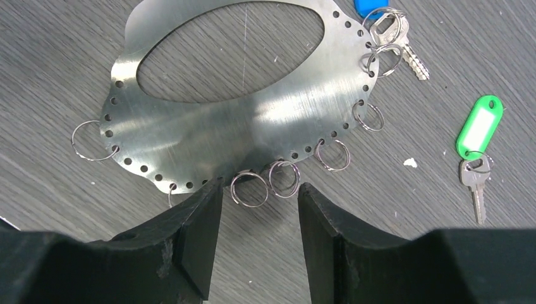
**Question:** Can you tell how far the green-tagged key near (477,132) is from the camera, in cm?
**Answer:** 19.3 centimetres

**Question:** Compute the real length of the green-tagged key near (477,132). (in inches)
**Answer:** 1.9 inches

